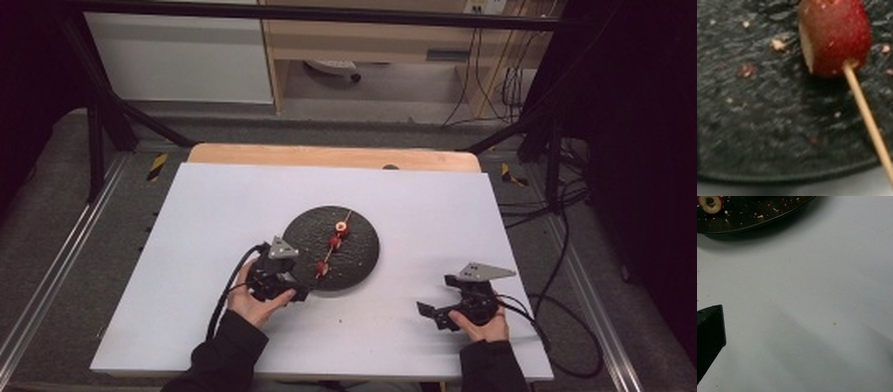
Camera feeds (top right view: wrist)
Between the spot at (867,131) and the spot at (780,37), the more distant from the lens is the spot at (780,37).
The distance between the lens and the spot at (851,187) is 14.2 centimetres.
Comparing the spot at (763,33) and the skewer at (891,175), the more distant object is the spot at (763,33).
